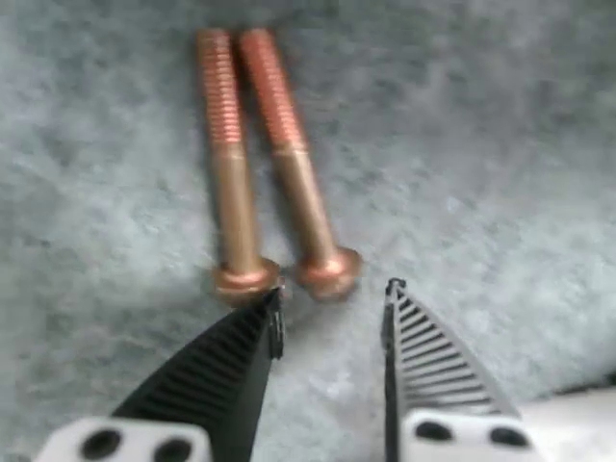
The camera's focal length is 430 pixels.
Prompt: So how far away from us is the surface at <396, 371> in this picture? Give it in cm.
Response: 9.1 cm

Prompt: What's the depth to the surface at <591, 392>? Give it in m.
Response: 0.162 m

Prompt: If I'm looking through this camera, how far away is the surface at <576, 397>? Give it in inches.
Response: 6.4 in

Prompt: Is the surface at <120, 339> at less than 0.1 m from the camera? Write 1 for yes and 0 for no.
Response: 0

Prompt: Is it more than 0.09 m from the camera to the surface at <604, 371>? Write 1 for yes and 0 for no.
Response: 1

